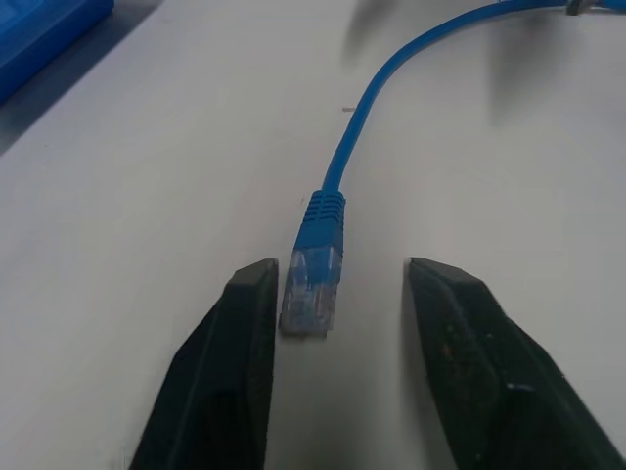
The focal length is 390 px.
depth of the spot at (498, 131) Roughly 5.0 inches
how far away is the spot at (406, 310) from the camera in this shot Roughly 3.8 inches
Taking the spot at (408, 231) as the reference, how far behind it is the spot at (347, 23) in depth? Roughly 2.3 inches
Need to know how much deeper the spot at (40, 22) is than the spot at (252, 436). Roughly 3.9 inches
what is distance of the spot at (395, 207) to the camera Roughly 4.4 inches
Now find how far the spot at (252, 436) is from the spot at (408, 231). Roughly 2.6 inches
